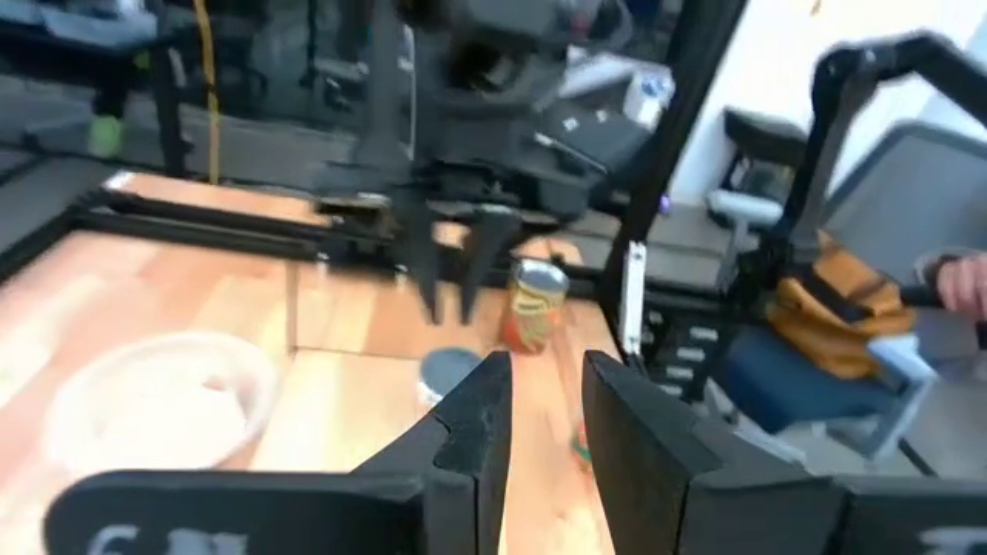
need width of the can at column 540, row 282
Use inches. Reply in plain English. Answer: Looks like 2.6 in.
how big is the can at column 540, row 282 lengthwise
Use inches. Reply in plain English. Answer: It measures roughly 4.6 in.
